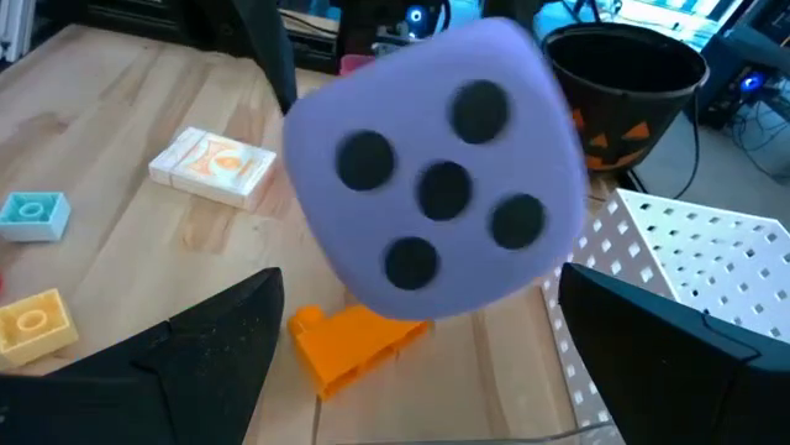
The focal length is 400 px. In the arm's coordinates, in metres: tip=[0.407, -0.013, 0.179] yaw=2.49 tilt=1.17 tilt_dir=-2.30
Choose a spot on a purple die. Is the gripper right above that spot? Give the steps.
Purple die: pixel (432, 173)
Where the gripper would land: (432, 289)
Offset right in the image ≈ -0.006 m
Offset up in the image ≈ 0.017 m
Image right, in the arm's axes = (cos(yaw), sin(yaw)) = (cos(2.49), sin(2.49)) = (-0.795, 0.606)
Image up, in the arm's axes = (-sin(yaw), cos(yaw)) = (-0.606, -0.795)
Move = offset right · image right + offset up · image up = -0.006 · (-0.795, 0.606) + 0.017 · (-0.606, -0.795) = (-0.006, -0.017) m
New position = tip + move = (0.407, -0.013) + (-0.006, -0.017) = (0.401, -0.030) m
Length of the move = √((-0.006)² + (-0.017)²) = 0.018 m
Lined up (within 0.02 m)? 0.018 < 0.02, so yes
